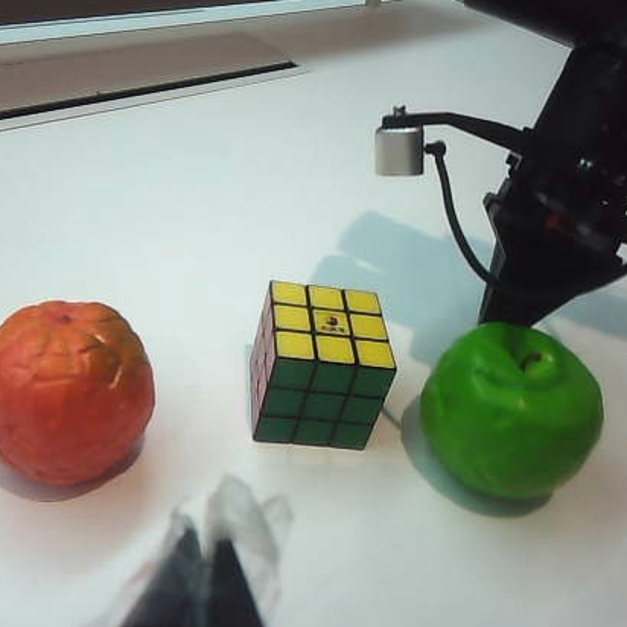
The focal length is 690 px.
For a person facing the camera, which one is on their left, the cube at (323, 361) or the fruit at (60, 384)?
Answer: The cube
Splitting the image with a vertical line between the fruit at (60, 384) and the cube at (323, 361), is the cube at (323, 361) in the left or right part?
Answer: Right
